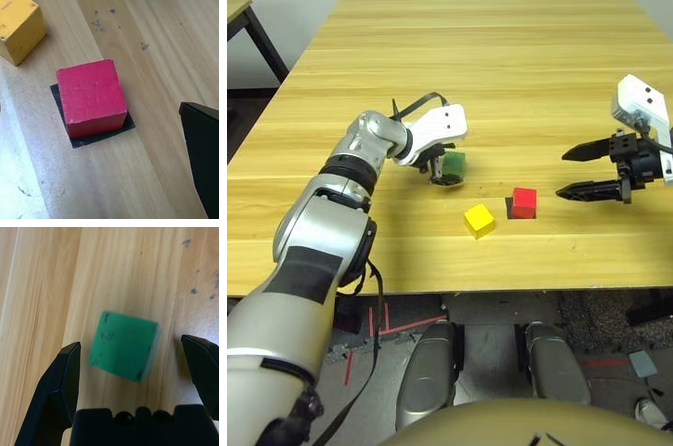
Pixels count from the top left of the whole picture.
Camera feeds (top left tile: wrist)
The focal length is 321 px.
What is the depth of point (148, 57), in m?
0.26
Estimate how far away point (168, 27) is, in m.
0.27
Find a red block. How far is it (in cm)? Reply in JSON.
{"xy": [88, 97], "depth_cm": 20.8}
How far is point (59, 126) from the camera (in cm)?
24.5
